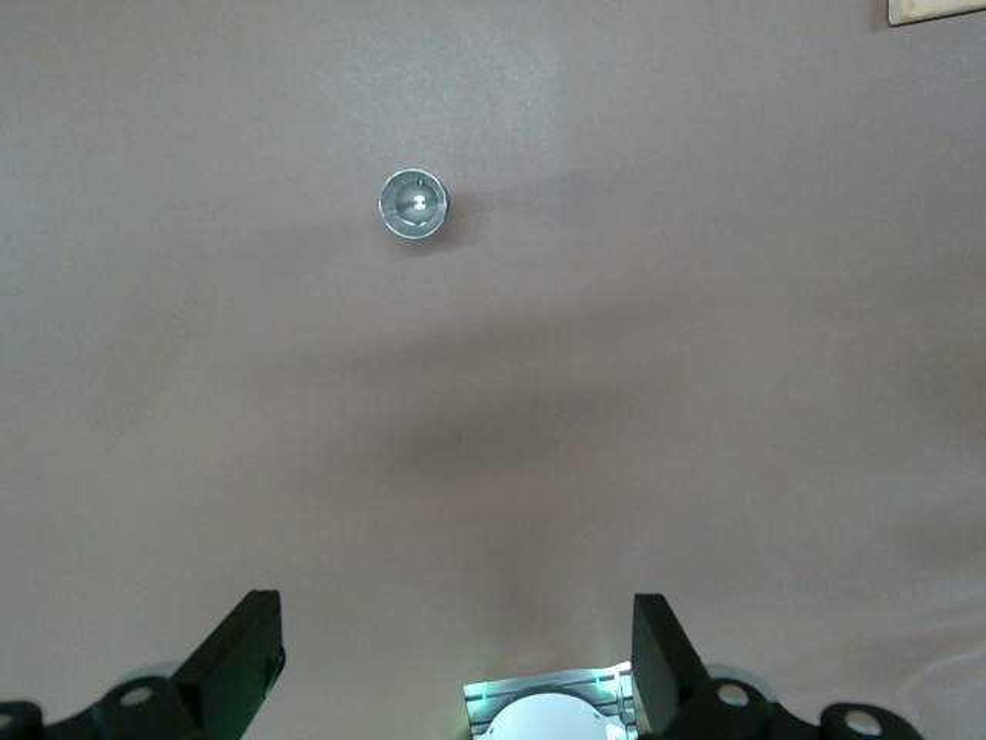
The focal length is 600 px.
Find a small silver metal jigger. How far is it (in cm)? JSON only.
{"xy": [413, 205], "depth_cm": 50.2}
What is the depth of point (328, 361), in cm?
57.5
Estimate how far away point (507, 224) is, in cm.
54.1
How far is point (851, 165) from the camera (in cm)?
53.1
